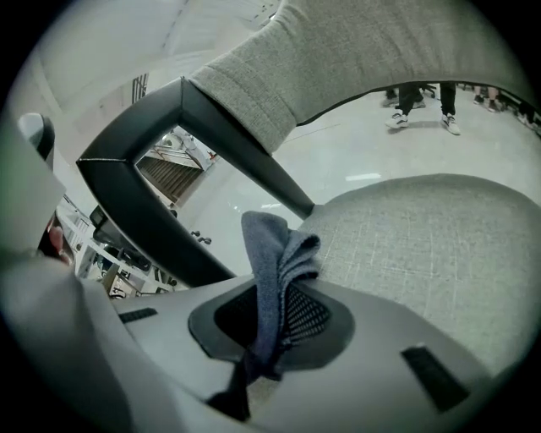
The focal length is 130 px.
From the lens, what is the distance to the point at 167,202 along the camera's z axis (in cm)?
300.0

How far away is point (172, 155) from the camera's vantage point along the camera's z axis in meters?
3.711

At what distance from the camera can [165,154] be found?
150.57 inches

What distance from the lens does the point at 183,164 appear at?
3824 millimetres

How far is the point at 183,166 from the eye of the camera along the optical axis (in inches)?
148.47
